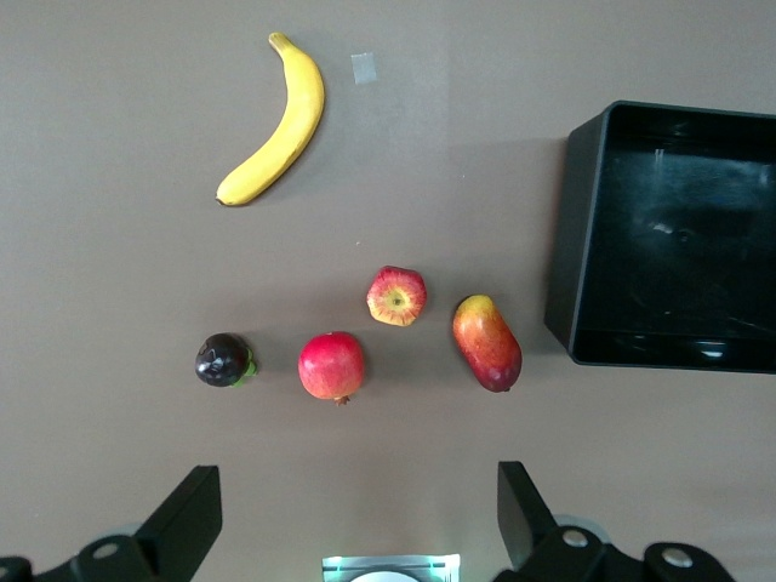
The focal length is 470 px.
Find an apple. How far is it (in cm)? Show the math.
Position in the image: (397, 291)
Edge pixels: (368, 289), (425, 303)
Size in the image = √((425 - 368)² + (303 - 289)²) = 59 px
Physical size ≈ 6.3 cm
Distance from the camera = focal length · physical size / size in the image = 470 · 6.3 / 59 = 50.2 cm
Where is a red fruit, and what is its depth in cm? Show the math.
Position in the image: (332, 357)
Edge pixels: (320, 398), (342, 333)
Size in the image = √((342 - 320)² + (398 - 333)²) = 69 px
Physical size ≈ 7.8 cm
Distance from the camera = focal length · physical size / size in the image = 470 · 7.8 / 69 = 53.1 cm
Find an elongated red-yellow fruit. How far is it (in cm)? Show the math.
Position in the image: (489, 346)
Edge pixels: (462, 302), (512, 385)
Size in the image = √((512 - 462)² + (385 - 302)²) = 97 px
Physical size ≈ 11.3 cm
Distance from the camera = focal length · physical size / size in the image = 470 · 11.3 / 97 = 54.8 cm
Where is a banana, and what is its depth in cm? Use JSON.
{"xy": [262, 169], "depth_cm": 50.1}
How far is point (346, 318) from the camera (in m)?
0.577
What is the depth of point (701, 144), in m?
0.522
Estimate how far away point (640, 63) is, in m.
0.508
